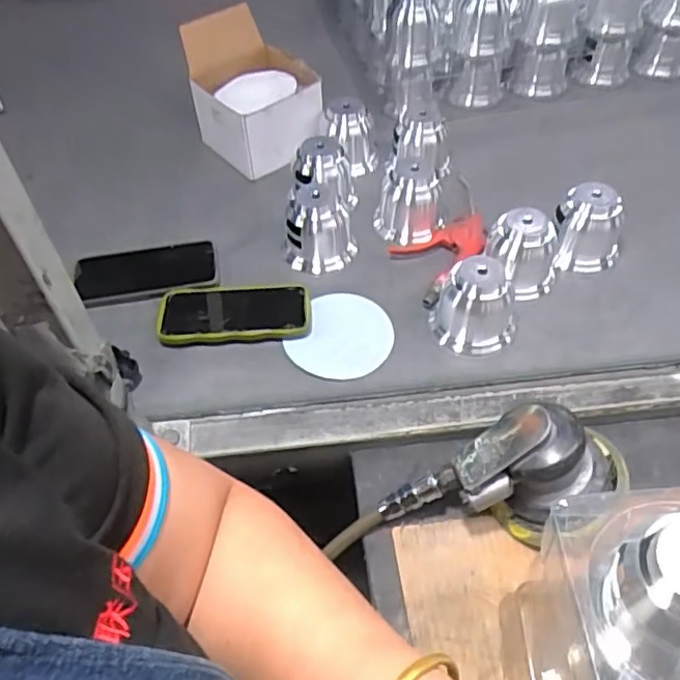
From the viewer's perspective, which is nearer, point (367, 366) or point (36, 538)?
point (36, 538)

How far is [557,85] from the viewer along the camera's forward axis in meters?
1.028

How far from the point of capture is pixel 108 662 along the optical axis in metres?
0.194

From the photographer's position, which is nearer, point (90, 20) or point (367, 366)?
point (367, 366)

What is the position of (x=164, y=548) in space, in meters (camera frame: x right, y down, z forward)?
(-0.077, 0.092, 0.278)

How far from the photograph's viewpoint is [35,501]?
7.67 inches

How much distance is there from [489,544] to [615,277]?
1.234 feet

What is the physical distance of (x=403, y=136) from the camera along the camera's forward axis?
2.823 ft

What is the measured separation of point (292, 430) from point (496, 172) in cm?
55.9

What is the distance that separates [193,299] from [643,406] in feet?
1.641

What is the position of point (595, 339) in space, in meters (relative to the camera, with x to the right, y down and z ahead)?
(0.285, -0.001, 0.707)

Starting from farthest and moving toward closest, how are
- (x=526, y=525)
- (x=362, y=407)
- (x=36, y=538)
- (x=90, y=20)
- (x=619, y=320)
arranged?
(x=90, y=20) → (x=619, y=320) → (x=362, y=407) → (x=526, y=525) → (x=36, y=538)

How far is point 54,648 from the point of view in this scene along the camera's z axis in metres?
0.182

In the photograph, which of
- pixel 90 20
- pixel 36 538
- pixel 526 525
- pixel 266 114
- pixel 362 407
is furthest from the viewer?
pixel 90 20

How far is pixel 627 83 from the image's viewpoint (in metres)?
1.071

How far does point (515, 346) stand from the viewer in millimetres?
705

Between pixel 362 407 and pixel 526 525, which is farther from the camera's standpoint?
pixel 362 407

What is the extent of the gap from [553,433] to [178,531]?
0.328 meters

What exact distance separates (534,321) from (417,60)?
0.469 meters

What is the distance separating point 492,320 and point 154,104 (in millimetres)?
883

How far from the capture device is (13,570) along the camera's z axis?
7.00 inches

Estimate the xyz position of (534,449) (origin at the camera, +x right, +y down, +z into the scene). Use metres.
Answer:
(0.155, 0.087, 0.505)

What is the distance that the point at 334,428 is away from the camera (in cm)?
61.9
